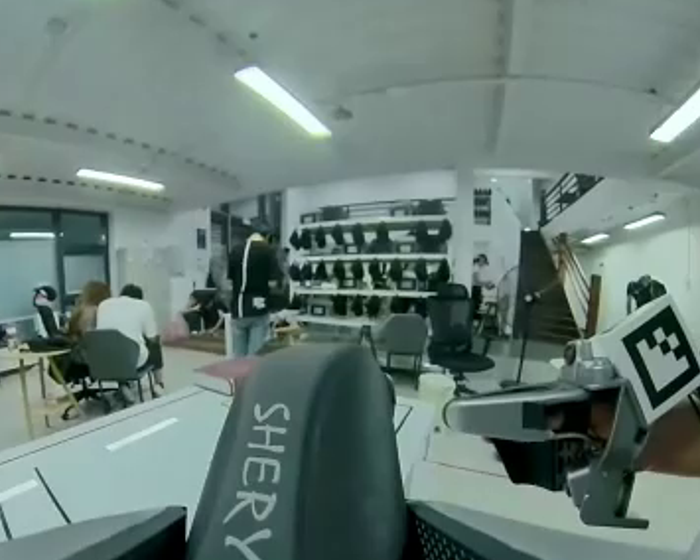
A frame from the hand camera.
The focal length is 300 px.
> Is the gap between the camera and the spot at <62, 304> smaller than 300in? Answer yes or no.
yes
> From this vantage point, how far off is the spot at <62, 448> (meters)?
0.317m
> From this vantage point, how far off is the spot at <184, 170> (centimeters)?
382.9cm
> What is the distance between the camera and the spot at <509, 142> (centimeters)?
348.7cm
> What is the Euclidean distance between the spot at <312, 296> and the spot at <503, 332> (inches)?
134.0in
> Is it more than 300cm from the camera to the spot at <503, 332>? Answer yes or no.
yes
